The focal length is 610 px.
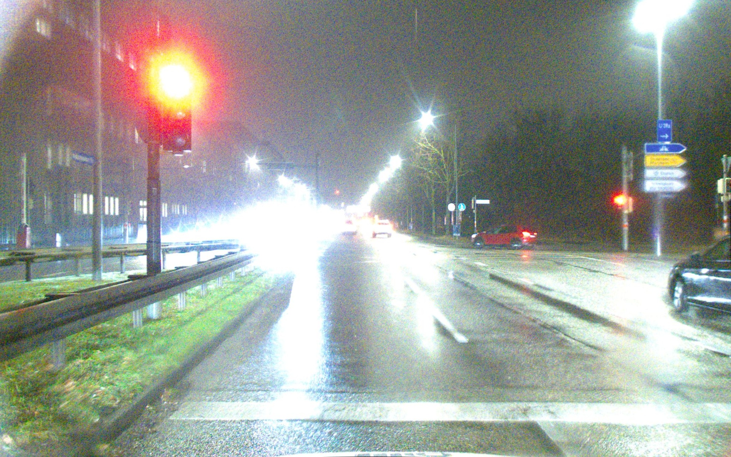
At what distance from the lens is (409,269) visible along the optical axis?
64.3 ft

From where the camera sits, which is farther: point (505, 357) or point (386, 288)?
point (386, 288)

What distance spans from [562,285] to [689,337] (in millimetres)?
6874

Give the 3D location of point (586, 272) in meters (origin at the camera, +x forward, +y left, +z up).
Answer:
(18.77, -6.58, -1.39)

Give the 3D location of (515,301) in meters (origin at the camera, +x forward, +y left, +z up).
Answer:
(12.30, -2.88, -1.47)

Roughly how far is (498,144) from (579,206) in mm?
21053

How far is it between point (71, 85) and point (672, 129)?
1840 inches

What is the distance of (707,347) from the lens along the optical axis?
308 inches

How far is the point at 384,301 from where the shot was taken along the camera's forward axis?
1228cm

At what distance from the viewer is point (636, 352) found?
300 inches

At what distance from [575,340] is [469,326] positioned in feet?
5.37

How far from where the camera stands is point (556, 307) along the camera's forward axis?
11500mm

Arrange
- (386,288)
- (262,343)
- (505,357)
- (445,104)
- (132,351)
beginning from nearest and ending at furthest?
(132,351) → (505,357) → (262,343) → (386,288) → (445,104)

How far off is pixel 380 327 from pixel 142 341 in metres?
3.72

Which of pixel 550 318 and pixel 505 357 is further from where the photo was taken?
pixel 550 318

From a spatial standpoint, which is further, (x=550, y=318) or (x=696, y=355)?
(x=550, y=318)

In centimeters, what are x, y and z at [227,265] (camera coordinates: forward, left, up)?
(1106, 259, -70)

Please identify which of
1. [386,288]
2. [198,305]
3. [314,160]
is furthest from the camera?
[314,160]

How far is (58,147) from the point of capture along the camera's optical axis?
1955 inches

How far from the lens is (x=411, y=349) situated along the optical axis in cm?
772

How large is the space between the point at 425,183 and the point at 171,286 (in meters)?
58.7

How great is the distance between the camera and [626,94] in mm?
26157

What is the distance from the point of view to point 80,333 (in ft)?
16.3
